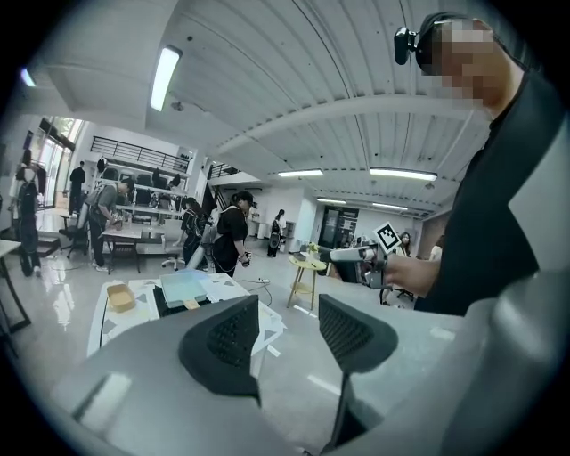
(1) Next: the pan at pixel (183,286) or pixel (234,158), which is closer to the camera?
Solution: The pan at pixel (183,286).
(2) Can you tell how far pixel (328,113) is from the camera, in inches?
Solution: 52.4 in.
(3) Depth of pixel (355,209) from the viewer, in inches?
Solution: 174.4 in.
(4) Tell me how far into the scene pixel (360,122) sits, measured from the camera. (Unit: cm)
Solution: 146.8 cm.
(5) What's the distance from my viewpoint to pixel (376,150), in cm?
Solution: 195.4 cm.
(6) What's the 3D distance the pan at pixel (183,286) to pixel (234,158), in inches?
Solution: 158.7 in.
